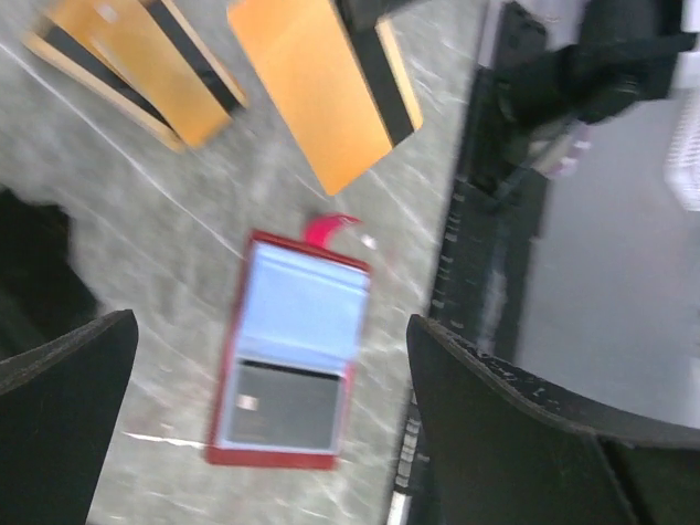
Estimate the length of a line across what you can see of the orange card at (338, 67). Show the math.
Actual size ≈ 5.3 cm
Endpoints: (275, 104), (393, 36)
Size in the image = √((393 - 275)² + (104 - 36)²) = 136 px
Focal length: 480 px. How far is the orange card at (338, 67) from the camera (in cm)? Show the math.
Distance from the camera = focal length × actual size / size in the image = 480 × 5.3 / 136 = 18.7 cm
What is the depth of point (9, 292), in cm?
25.5
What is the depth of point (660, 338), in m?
0.603
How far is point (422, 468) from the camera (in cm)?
40.3
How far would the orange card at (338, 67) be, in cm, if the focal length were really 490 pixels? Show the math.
Distance from the camera = focal length × actual size / size in the image = 490 × 5.3 / 136 = 19.1 cm
